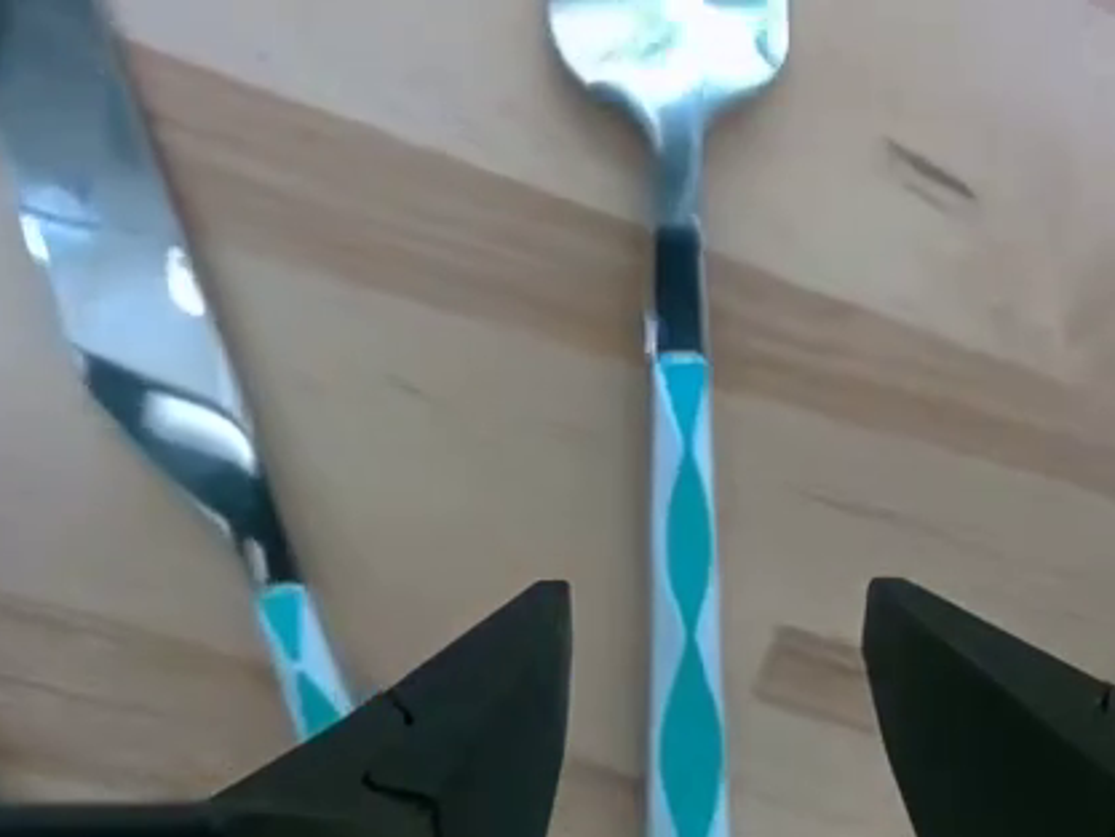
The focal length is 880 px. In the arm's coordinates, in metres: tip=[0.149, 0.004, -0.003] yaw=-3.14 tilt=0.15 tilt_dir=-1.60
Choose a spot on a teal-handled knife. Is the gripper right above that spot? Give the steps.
Teal-handled knife: at (100, 223)
Spot straight below the gripper: (731, 596)
Gap right in the image ≈ -0.081 m
Gap up in the image ≈ 0.050 m
Image right, in the arm's axes = (cos(yaw), sin(yaw)) = (cos(-3.14), sin(-3.14)) = (-1.000, -0.002)
Image up, in the arm's axes = (-sin(yaw), cos(yaw)) = (0.002, -1.000)
Move = gap right × image right + gap up × image up = -0.081 × (-1.000, -0.002) + 0.050 × (0.002, -1.000) = (0.081, -0.050) m
New position = tip + move = (0.149, 0.004) + (0.081, -0.050) = (0.230, -0.046) m
Distance to move = √(0.081² + (-0.050)²) = 0.095 m
Lined up (within 0.02 m)? 0.095 ≥ 0.02, so no
